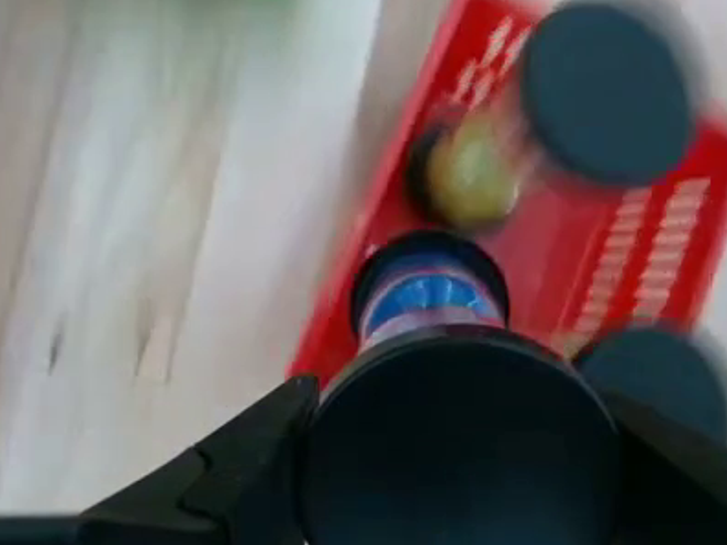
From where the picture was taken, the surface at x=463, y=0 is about 7.2 inches away.
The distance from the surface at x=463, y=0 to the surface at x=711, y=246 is 4.5 inches.
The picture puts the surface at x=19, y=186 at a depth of 8.0 inches.
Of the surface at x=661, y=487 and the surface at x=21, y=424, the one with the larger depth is the surface at x=21, y=424.
